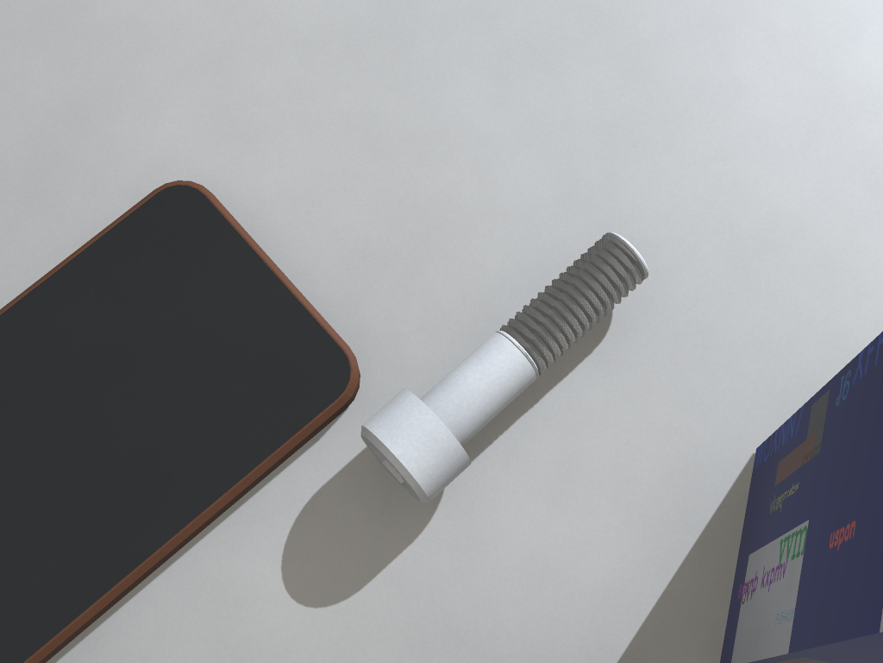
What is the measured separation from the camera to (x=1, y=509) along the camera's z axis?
1.063ft

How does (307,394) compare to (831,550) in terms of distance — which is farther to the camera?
(307,394)

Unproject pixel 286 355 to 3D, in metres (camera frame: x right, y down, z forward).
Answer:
(-0.039, 0.006, 0.335)

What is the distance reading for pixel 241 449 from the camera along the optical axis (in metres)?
0.328

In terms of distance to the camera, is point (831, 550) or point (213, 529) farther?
point (213, 529)

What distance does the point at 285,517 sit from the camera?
1.087 feet

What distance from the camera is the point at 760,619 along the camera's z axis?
0.284 m

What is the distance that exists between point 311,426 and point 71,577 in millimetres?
68

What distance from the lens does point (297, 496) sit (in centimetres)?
33.3

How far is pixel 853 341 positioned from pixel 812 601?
11.7cm

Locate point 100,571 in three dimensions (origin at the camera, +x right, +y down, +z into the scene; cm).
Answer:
(-8.2, 5.8, 32.0)

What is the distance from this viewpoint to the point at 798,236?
0.352 metres

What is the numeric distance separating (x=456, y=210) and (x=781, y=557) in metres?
0.130

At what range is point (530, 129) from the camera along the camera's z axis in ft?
1.185

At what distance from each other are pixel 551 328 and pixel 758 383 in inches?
2.27

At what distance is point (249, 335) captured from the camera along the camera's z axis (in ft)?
1.103

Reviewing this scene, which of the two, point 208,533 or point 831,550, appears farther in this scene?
point 208,533

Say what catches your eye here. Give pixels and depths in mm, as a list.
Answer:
- bolt (497, 370): 321 mm
